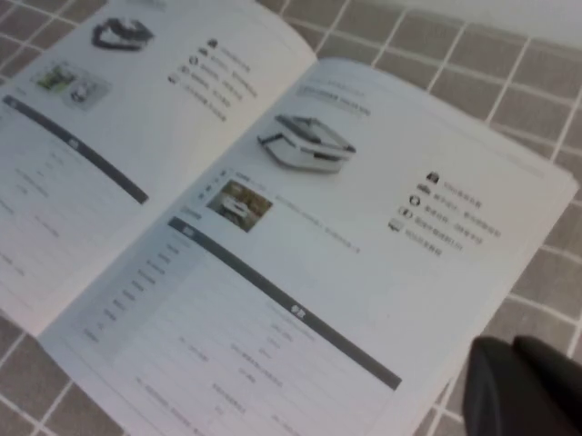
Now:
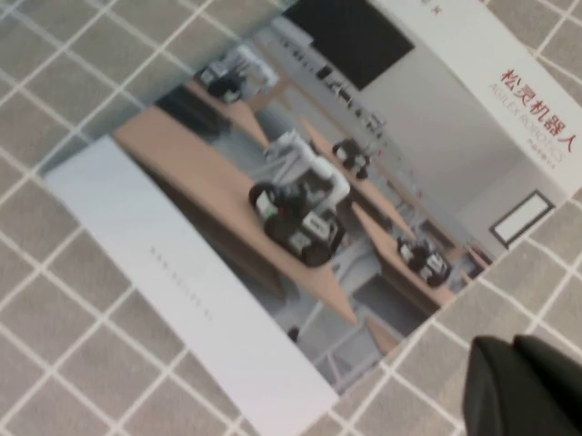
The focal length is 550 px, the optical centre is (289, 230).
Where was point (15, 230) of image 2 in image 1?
[15, 390]
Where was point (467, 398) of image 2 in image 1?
on the gripper
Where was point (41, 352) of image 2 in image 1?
out of view
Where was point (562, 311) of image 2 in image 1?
hidden
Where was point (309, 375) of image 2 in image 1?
out of view
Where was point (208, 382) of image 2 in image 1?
out of view
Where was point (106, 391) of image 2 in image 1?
out of view
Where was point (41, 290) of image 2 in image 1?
out of view
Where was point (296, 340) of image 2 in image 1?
out of view
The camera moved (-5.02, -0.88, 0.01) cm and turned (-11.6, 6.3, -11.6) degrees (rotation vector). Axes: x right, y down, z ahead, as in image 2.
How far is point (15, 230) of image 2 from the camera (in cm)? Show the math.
Match in image 1: (15, 390)
Lens distortion: small
Without the rotation = (15, 390) rotated by (11.6, -6.3, 11.6) degrees = (-73, 216)
Disparity in x = -73 - 15 = -88 px
Pixels from centre = -73 - 289 = -362 px
Depth = (focal length * move right - pixels from centre * move ahead) / disparity = (550 * (-5.02) - (-362) * 0.01) / (-88) = (-2761 - (-3.62)) / (-88) = -2757.38 / (-88) = 31.3 cm
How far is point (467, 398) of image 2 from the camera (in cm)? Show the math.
Match in image 1: it moves with the camera, so can't triangulate
Depth: about 11.8 cm
